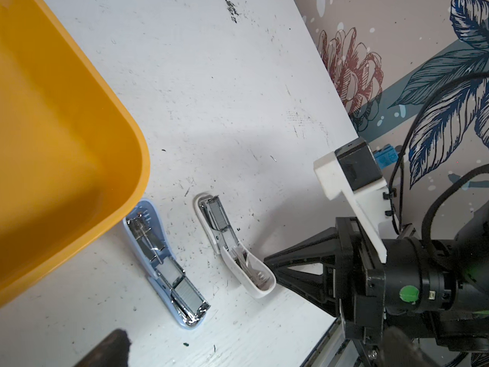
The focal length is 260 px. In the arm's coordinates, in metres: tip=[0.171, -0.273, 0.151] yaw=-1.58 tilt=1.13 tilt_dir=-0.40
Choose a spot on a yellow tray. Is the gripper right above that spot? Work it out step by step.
Yellow tray: at (17, 158)
Where the gripper would land: (127, 348)
Gap right in the picture ≈ -0.101 m
Gap up in the picture ≈ 0.110 m
Picture right, in the arm's axes = (cos(yaw), sin(yaw)) = (cos(-1.58), sin(-1.58)) = (-0.009, -1.000)
Picture up, in the arm's axes = (-sin(yaw), cos(yaw)) = (1.000, -0.009)
Move = gap right × picture right + gap up × picture up = -0.101 × (-0.009, -1.000) + 0.110 × (1.000, -0.009) = (0.111, 0.100) m
New position = tip + move = (0.171, -0.273) + (0.111, 0.100) = (0.282, -0.173) m
Distance to move = √(0.111² + 0.100²) = 0.149 m
Lined up (within 0.02 m)? 0.149 ≥ 0.02, so no
